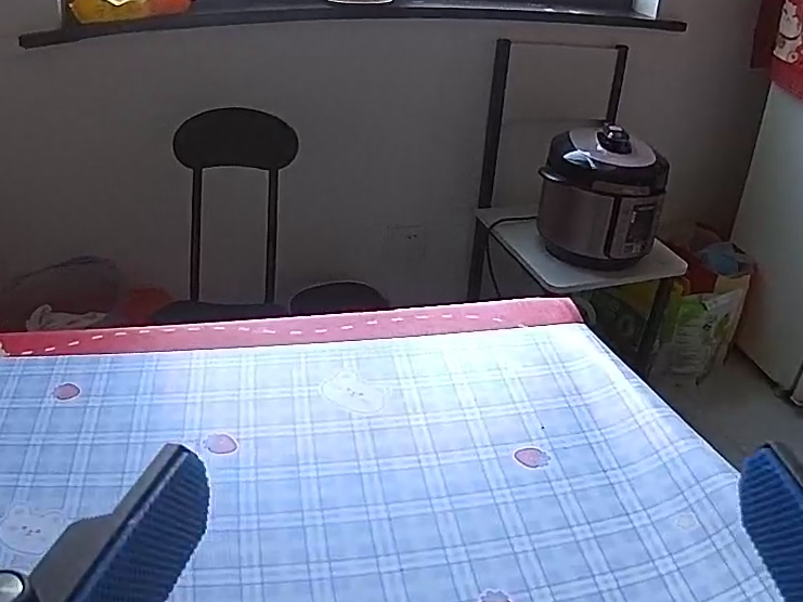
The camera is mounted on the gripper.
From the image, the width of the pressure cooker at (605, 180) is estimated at 0.26 metres.
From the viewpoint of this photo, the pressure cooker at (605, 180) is 1.33 metres away.
